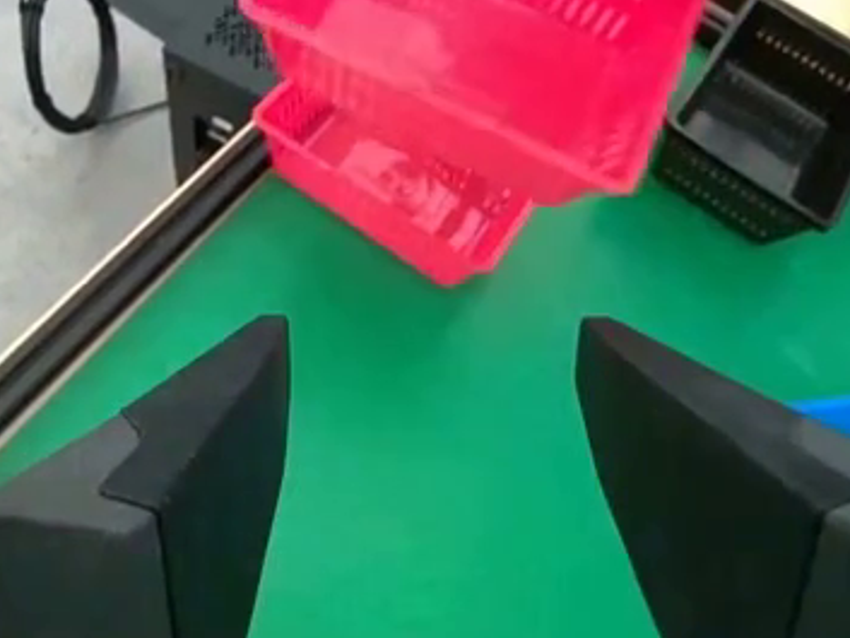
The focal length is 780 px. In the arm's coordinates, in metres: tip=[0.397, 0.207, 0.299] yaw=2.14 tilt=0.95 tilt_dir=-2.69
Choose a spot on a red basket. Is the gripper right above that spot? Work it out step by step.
Red basket: pixel (490, 39)
Going straight down, the gripper lands at: (284, 627)
Gap right in the picture: about 0.069 m
Gap up in the picture: about 0.223 m
Picture right, in the arm's axes = (cos(yaw), sin(yaw)) = (cos(2.14), sin(2.14)) = (-0.539, 0.842)
Picture up, in the arm's axes = (-sin(yaw), cos(yaw)) = (-0.842, -0.539)
Move = gap right * picture right + gap up * picture up = 0.069 * (-0.539, 0.842) + 0.223 * (-0.842, -0.539) = (-0.225, -0.062) m
Goal = tip + move = (0.397, 0.207) + (-0.225, -0.062) = (0.172, 0.145) m
Distance to move = sqrt((-0.225)^2 + (-0.062)^2) = 0.233 m
Lined up (within 0.02 m)? 0.233 >= 0.02, so no
